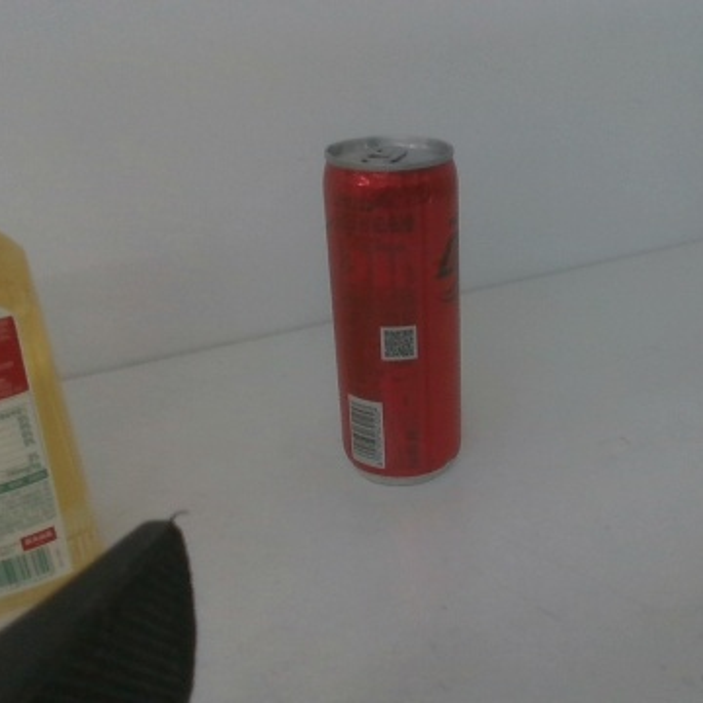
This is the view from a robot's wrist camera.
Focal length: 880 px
Relative to the camera, the red can sits at a depth of 338 mm.
The breadth of the red can is about 51 mm.
A ruler laid along the red can would read about 150 mm.
